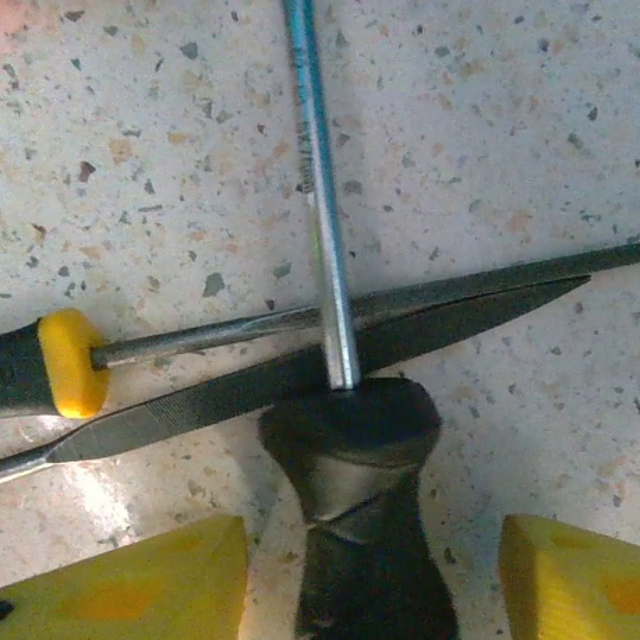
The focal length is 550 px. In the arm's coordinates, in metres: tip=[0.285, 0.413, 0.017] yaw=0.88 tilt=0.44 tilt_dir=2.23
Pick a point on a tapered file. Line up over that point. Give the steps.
Tapered file: pixel (197, 399)
Spot straight below the gripper: (374, 542)
Gap right in the image ≈ -0.029 m
Gap up in the image ≈ 0.025 m
Image right, in the arm's axes = (cos(yaw), sin(yaw)) = (cos(0.88), sin(0.88)) = (0.637, 0.771)
Image up, in the arm's axes = (-sin(yaw), cos(yaw)) = (-0.771, 0.637)
Move = gap right × image right + gap up × image up = -0.029 × (0.637, 0.771) + 0.025 × (-0.771, 0.637) = (-0.038, -0.006) m
Goal = tip + move = (0.285, 0.413) + (-0.038, -0.006) = (0.247, 0.407) m
Length of the move = √((-0.038)² + (-0.006)²) = 0.038 m
Lined up already (within 0.02 m)? 0.038 ≥ 0.02, so no
